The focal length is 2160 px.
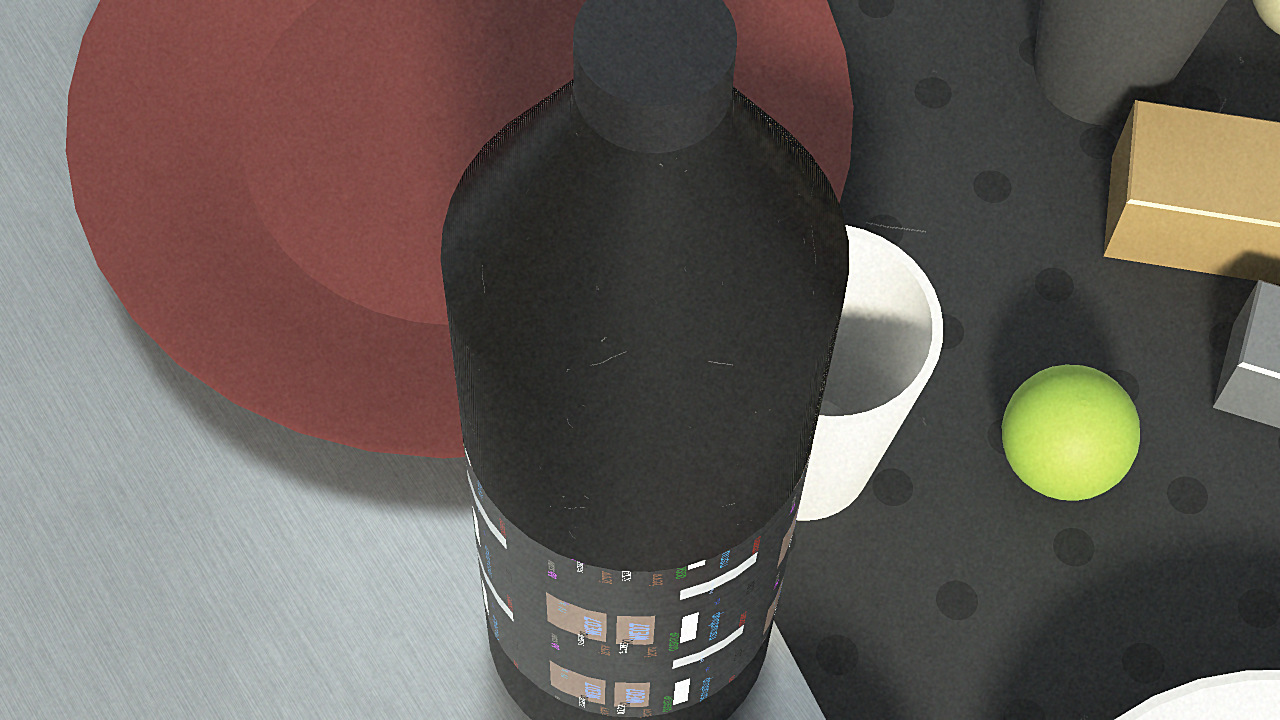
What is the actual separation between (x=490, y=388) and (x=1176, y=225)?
328 millimetres

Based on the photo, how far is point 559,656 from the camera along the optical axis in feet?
1.915

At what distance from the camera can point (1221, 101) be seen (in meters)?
0.763

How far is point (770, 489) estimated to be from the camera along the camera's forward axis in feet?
1.641

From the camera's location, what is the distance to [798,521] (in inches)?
27.09

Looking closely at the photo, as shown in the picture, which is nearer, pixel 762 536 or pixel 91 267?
pixel 762 536

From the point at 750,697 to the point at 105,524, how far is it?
0.210 meters

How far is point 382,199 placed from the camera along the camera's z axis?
28.89 inches

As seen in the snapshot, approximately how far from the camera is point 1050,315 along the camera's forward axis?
2.374 ft

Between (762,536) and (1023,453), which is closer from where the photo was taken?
(762,536)

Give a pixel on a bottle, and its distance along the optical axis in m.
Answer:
(640, 368), 0.435 m

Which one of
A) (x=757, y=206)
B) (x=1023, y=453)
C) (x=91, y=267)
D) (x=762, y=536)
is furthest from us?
(x=91, y=267)

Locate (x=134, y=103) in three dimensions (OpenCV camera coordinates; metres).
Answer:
(-0.172, -0.087, 0.735)

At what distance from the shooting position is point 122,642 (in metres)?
0.666

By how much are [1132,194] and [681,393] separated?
1.013ft

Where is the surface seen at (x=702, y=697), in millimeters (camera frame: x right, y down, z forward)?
(18, 96, 617)

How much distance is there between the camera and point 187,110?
742 mm

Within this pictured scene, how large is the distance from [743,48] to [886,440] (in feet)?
0.596
